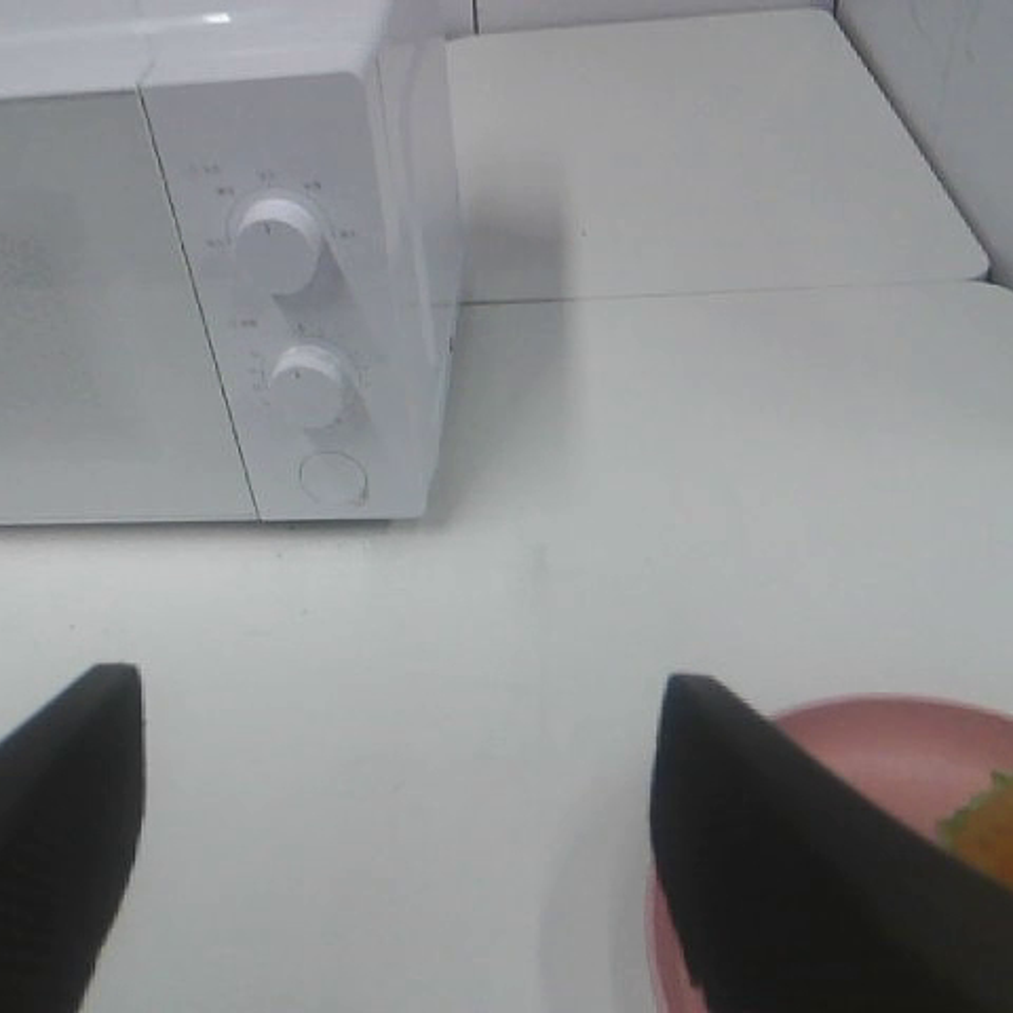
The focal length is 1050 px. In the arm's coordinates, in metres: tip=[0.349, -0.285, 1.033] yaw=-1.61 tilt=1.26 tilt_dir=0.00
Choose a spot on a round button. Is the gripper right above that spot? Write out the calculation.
Round button: at (281, 241)
Where the gripper would land: below the image
Offset right in the image ≈ -0.055 m
Offset up in the image ≈ 0.325 m
Image right, in the arm's axes = (cos(yaw), sin(yaw)) = (cos(-1.61), sin(-1.61)) = (-0.039, -0.999)
Image up, in the arm's axes = (-sin(yaw), cos(yaw)) = (0.999, -0.039)
Move = offset right × image right + offset up × image up = -0.055 × (-0.039, -0.999) + 0.325 × (0.999, -0.039) = (0.327, 0.042) m
Goal = tip + move = (0.349, -0.285) + (0.327, 0.042) = (0.676, -0.243) m
Distance to move = √(0.327² + 0.042²) = 0.330 m
Lined up (within 0.02 m)? 0.330 ≥ 0.02, so no
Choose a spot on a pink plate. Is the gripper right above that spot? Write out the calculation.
Pink plate: at (919, 758)
Where the gripper would land: below the image
Offset right in the image ≈ 0.181 m
Offset up in the image ≈ 0.181 m
Image right, in the arm's axes = (cos(yaw), sin(yaw)) = (cos(-1.61), sin(-1.61)) = (-0.039, -0.999)
Image up, in the arm's axes = (-sin(yaw), cos(yaw)) = (0.999, -0.039)
Move = offset right × image right + offset up × image up = 0.181 × (-0.039, -0.999) + 0.181 × (0.999, -0.039) = (0.174, -0.188) m
Goal = tip + move = (0.349, -0.285) + (0.174, -0.188) = (0.523, -0.473) m
Distance to move = √(0.174² + (-0.188)²) = 0.256 m
Lined up (within 0.02 m)? 0.256 ≥ 0.02, so no
